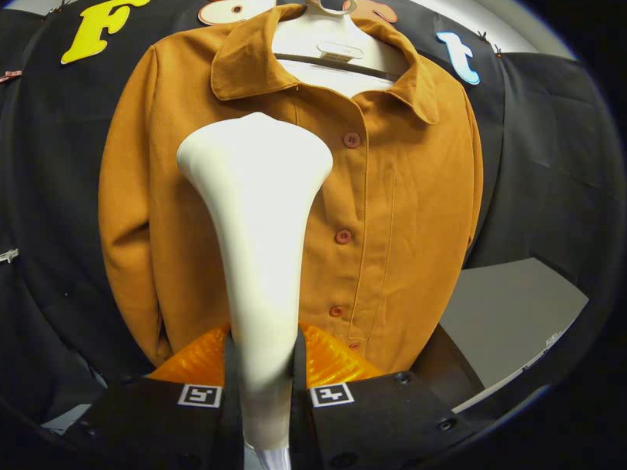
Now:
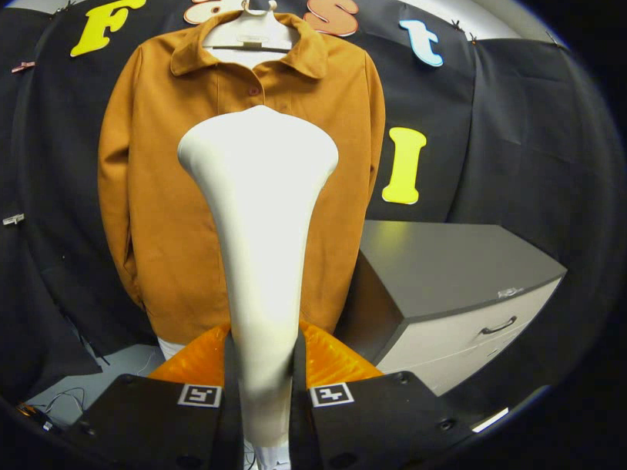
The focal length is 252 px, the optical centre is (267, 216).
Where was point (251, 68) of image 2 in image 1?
[351, 99]
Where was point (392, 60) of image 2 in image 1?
hidden
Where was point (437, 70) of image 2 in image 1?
[474, 88]
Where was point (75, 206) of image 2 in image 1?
[74, 244]
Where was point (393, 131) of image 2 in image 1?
hidden
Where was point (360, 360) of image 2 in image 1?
on the gripper
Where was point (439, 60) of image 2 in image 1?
[476, 77]
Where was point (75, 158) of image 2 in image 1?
[71, 188]
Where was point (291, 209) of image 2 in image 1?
moved
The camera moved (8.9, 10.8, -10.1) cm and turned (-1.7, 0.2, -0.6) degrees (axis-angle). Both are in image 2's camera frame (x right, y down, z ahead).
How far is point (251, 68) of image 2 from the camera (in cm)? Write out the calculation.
Match in image 1: (351, 99)
Lens distortion: too large to triangulate
Depth by eye ≈ 28.1 cm
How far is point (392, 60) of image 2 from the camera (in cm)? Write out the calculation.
Match in image 1: hidden, so can't triangulate
Depth by eye ≈ 62.5 cm
